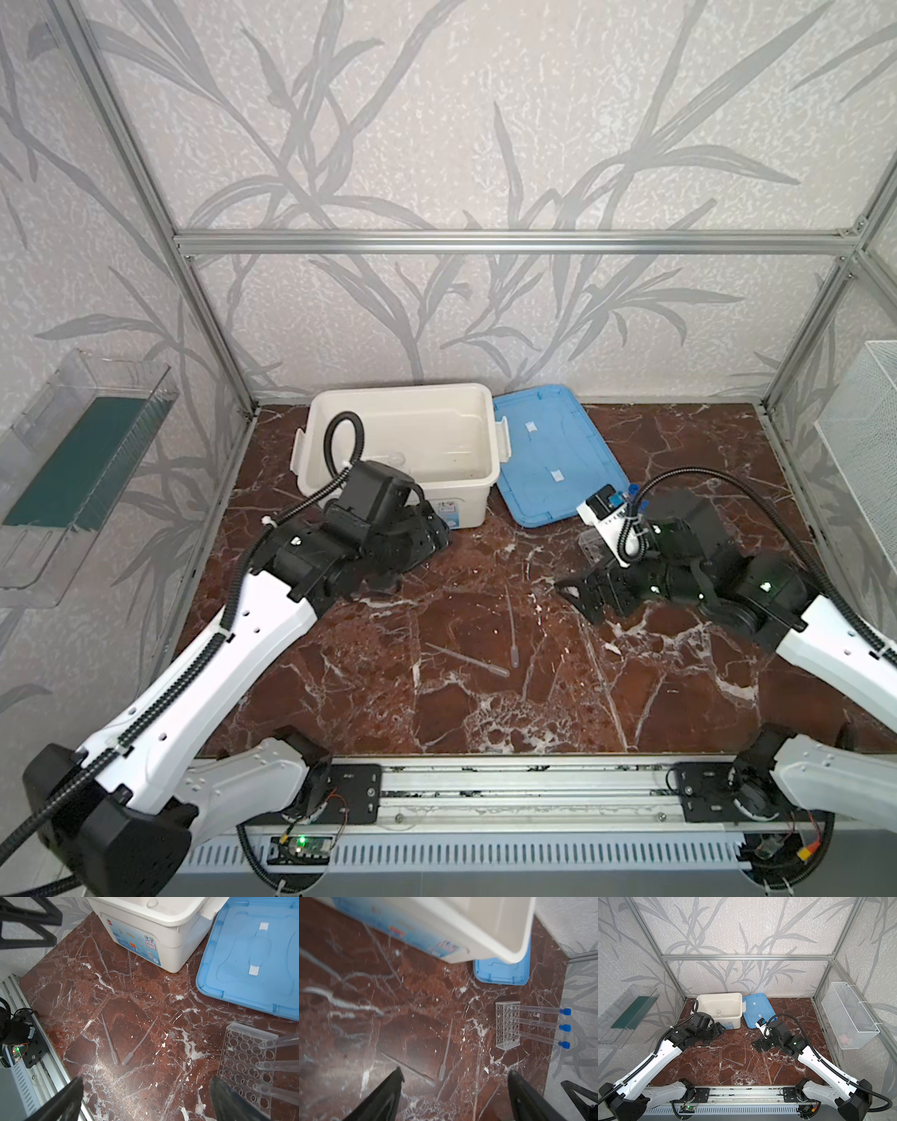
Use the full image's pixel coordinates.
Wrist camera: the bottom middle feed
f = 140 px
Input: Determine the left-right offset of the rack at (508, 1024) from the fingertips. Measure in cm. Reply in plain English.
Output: From here, 16.7 cm to the right.
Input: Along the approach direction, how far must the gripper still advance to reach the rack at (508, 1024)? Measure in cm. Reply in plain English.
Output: 27.6 cm in the pointing direction.
